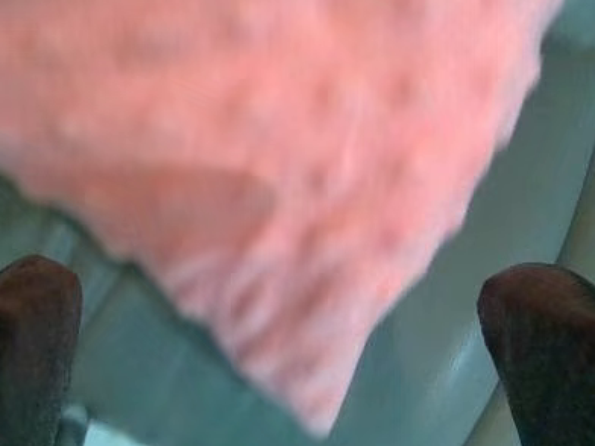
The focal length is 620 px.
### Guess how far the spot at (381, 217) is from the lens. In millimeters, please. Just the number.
192

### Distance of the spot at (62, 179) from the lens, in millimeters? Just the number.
182

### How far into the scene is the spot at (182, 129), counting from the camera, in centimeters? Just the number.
17

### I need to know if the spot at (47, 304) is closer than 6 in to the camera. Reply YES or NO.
YES.

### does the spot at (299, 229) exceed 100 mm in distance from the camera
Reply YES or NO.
YES.

